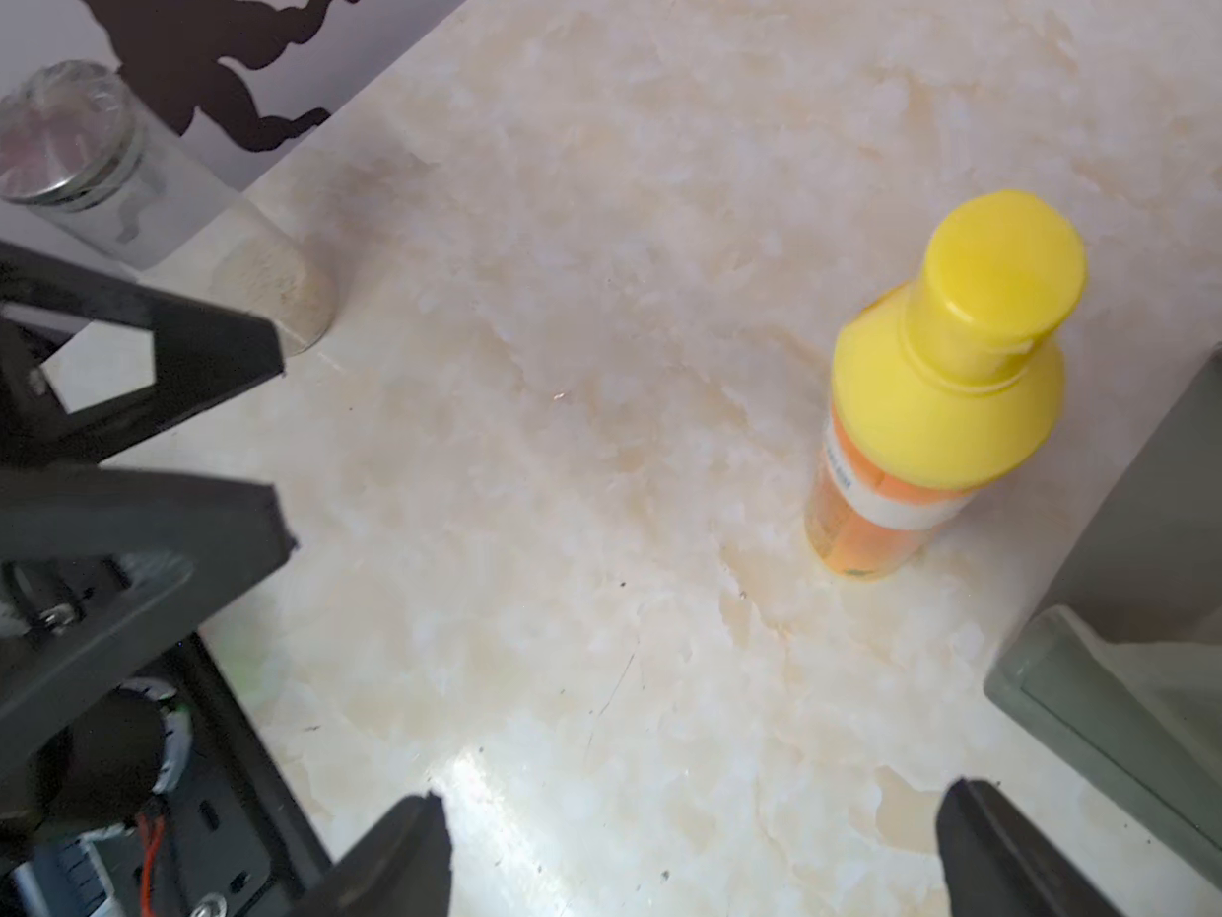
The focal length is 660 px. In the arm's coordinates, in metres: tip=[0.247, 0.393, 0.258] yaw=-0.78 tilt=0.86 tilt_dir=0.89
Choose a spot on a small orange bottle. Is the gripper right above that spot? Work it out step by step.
Small orange bottle: pixel (946, 360)
Where the gripper would land: (760, 767)
Error right in the picture ≈ 0.049 m
Error up in the picture ≈ 0.078 m
Picture right, in the arm's axes = (cos(yaw), sin(yaw)) = (cos(-0.78), sin(-0.78)) = (0.711, -0.703)
Picture up, in the arm's axes = (-sin(yaw), cos(yaw)) = (0.703, 0.711)
Move = error right × picture right + error up × picture up = 0.049 × (0.711, -0.703) + 0.078 × (0.703, 0.711) = (0.090, 0.021) m
New position = tip + move = (0.247, 0.393) + (0.090, 0.021) = (0.337, 0.414) m
Distance to move = √(0.090² + 0.021²) = 0.092 m
Lined up (within 0.02 m)? 0.092 ≥ 0.02, so no
